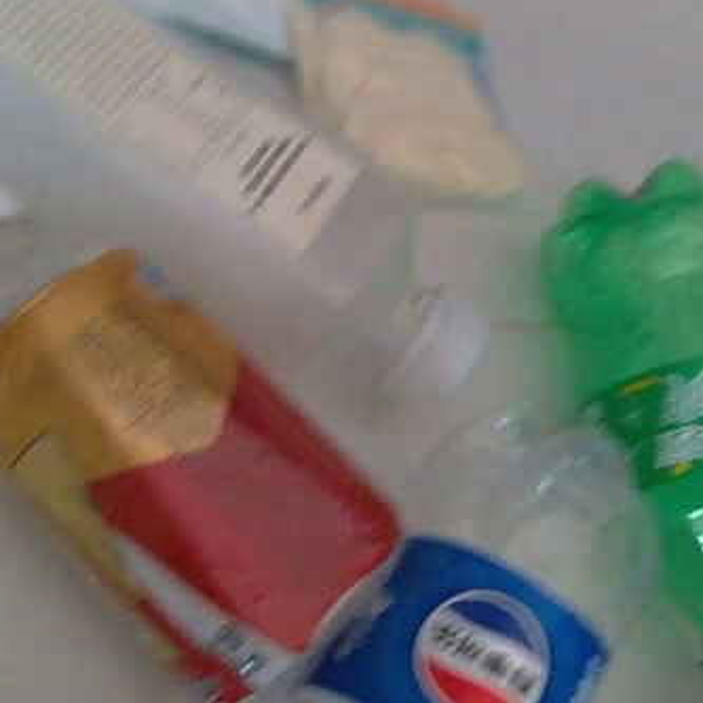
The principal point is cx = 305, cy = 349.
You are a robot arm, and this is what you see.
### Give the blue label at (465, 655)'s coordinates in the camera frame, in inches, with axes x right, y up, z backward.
(1.3, -2.4, -6.6)

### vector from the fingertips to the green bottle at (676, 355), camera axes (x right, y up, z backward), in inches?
(3.9, 1.3, -5.1)

